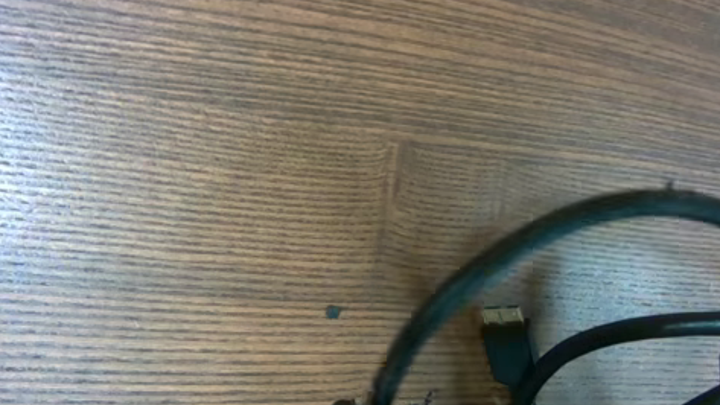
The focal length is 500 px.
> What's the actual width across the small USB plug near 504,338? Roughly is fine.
About 14 mm
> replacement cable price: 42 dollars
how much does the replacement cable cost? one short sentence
it costs 42 dollars.
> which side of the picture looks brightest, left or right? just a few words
the left side
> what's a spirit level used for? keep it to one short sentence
it's used to check whether a surface is perfectly horizontal or vertical.
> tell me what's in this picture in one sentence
a black cable and a small black plug with a metal end lie on a brown wood-grain surface, with a small dark speck nearby.
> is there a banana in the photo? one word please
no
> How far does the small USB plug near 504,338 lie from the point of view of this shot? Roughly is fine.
About 157 mm
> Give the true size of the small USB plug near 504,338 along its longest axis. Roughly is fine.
About 27 mm
